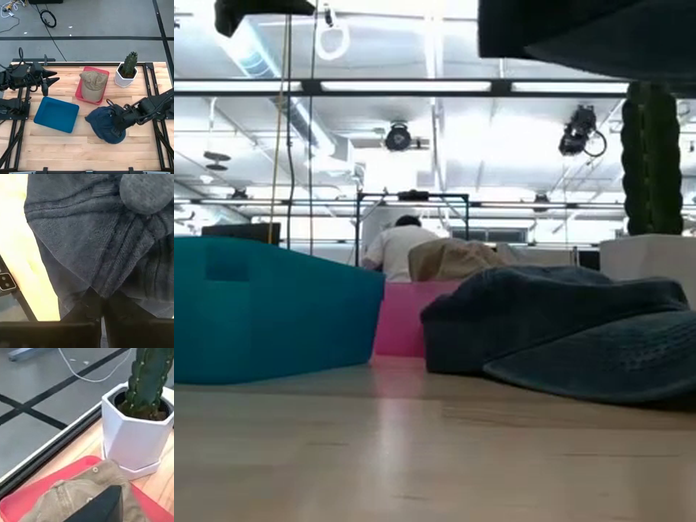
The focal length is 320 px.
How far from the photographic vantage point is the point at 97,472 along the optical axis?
0.50 m

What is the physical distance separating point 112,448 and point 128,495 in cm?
15.6

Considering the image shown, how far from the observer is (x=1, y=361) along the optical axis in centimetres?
308.0

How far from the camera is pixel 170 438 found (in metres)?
0.75

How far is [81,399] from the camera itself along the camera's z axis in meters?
2.66

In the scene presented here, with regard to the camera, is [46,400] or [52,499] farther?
[46,400]

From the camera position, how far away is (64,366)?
311.7 cm

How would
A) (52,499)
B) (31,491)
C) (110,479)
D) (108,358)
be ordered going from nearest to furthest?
(52,499), (110,479), (31,491), (108,358)

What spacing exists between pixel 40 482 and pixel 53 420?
6.111ft

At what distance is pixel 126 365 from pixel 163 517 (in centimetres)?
294.0

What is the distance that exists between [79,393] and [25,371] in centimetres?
56.3

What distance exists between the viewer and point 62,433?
0.70m

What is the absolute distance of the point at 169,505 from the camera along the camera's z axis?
0.58 metres

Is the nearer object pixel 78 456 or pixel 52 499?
pixel 52 499

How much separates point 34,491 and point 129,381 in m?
0.25

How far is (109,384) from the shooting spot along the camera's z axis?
2904mm

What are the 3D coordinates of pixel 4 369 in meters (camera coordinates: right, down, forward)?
(-0.707, -0.578, 2.983)

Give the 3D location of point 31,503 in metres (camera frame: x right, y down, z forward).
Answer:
(-0.090, 0.114, 0.551)

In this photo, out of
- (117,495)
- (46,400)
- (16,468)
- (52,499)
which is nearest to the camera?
(117,495)

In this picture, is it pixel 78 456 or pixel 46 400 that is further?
pixel 46 400

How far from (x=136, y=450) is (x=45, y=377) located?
2438 mm

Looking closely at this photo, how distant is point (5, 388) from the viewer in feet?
8.88

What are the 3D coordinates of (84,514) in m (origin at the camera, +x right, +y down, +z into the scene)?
(0.000, 0.021, 0.082)
